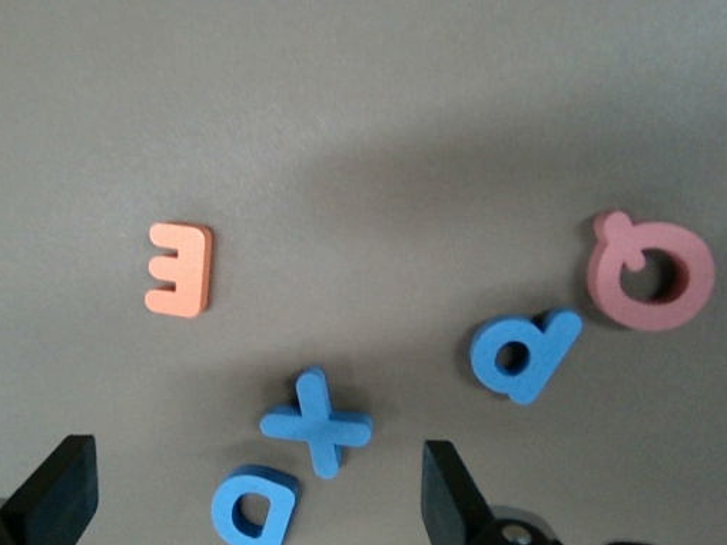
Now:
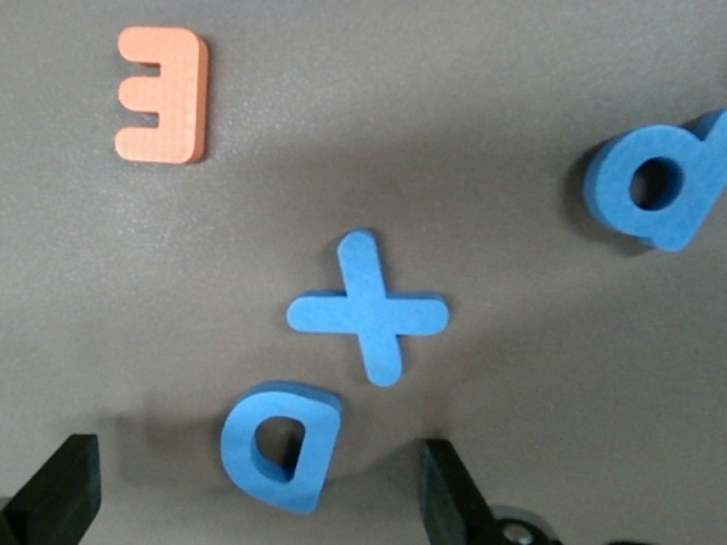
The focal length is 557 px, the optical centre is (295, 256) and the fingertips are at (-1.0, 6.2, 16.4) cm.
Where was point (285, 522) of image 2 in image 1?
out of view
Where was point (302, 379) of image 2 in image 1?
[269, 468]
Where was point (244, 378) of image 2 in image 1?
[228, 465]
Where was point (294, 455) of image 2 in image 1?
[262, 519]
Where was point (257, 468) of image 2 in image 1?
[236, 526]
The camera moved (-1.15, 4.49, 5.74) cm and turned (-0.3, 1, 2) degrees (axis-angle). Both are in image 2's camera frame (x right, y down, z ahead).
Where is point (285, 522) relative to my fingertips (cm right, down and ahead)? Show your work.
Match in image 1: out of view, so can't triangulate
Depth by eye ≈ 15.1 cm
Right of the camera = (x - centre x) * depth / focal length = (285 - 295) * 15.1 / 557 = -0.3 cm
Down from the camera = (y - centre y) * depth / focal length = (522 - 256) * 15.1 / 557 = 7.2 cm
From the fingertips = (right, down, depth) - fingertips = (-0.3, 7.2, 15.1) - (-1.0, 6.2, 16.4) = (0.7, 1.0, -1.3) cm
Between the fingers? yes
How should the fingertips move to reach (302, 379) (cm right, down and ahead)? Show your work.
Match in image 1: (269, 468)
Lens distortion: small
Corrected for the turn = (269, 468) rotated by (0.3, -1, -2) degrees = (267, 466)
Disparity in y = 466 - 379 = 87 px
Pixels from centre = 466 - 256 = 210 px
Depth = (focal length * move down - pixels from centre * move ahead) / disparity = (557 * 4.49 - 210 * 5.74) / 87 = (2500.93 - 1205.4) / 87 = 1295.53 / 87 = 14.9 cm
Right of the camera = (x - centre x) * depth / focal length = (302 - 295) * 14.9 / 557 = 0.2 cm
Down from the camera = (y - centre y) * depth / focal length = (379 - 256) * 14.9 / 557 = 3.3 cm
From the fingertips = (right, down, depth) - fingertips = (0.2, 3.3, 14.9) - (-1.0, 6.2, 16.4) = (1.2, -2.9, -1.5) cm
Between the fingers? no
